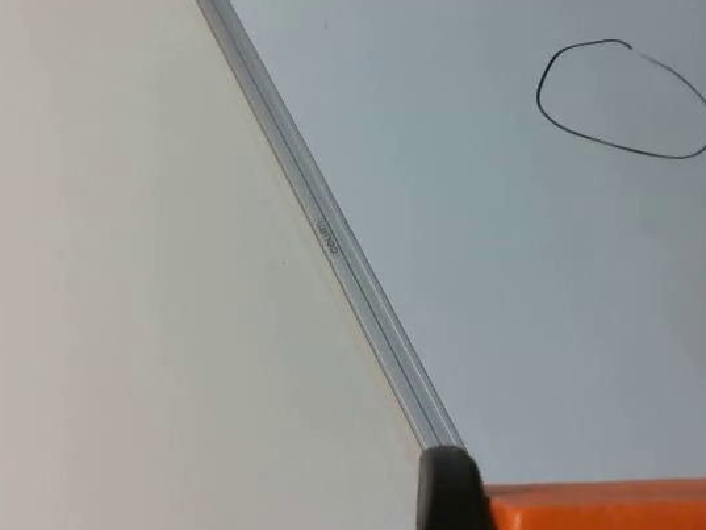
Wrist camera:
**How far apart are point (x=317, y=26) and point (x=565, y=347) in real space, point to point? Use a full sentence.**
The segment joining point (x=317, y=26) and point (x=565, y=347) has a length of 25.5 centimetres.

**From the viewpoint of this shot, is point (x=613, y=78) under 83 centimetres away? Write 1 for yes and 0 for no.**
1

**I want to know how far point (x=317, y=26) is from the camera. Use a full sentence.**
As far as I can tell, point (x=317, y=26) is 51.3 centimetres from the camera.

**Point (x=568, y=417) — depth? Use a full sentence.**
As far as I can tell, point (x=568, y=417) is 38.6 centimetres from the camera.

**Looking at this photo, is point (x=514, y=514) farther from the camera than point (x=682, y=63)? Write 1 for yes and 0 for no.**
0

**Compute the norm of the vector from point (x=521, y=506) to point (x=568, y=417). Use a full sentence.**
Between point (x=521, y=506) and point (x=568, y=417), the distance is 30.8 centimetres.

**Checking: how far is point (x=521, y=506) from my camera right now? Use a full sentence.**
The range from the camera to point (x=521, y=506) is 9.3 centimetres.

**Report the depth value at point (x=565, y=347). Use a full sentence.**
Looking through the camera, point (x=565, y=347) is about 40.5 centimetres away.

